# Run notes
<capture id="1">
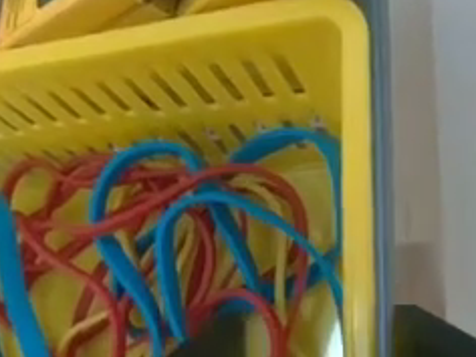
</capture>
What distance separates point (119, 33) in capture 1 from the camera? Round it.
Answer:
It's 14 cm away.
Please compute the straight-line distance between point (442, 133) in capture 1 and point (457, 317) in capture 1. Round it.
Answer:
That's roughly 9 cm.
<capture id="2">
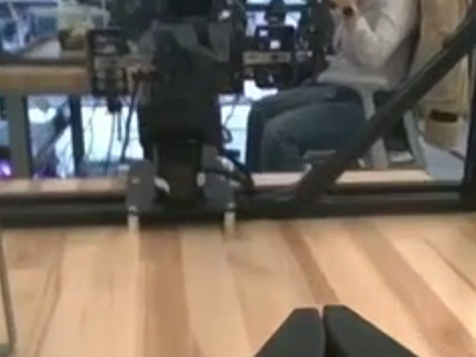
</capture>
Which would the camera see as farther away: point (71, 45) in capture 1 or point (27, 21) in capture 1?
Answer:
Probably point (27, 21) in capture 1.
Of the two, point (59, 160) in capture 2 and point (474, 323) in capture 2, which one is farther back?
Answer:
Point (59, 160) in capture 2, I'd say.
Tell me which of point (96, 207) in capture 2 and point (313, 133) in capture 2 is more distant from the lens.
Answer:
It would be point (313, 133) in capture 2.
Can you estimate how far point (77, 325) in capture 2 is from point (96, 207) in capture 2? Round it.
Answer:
Estimated: 26 cm.
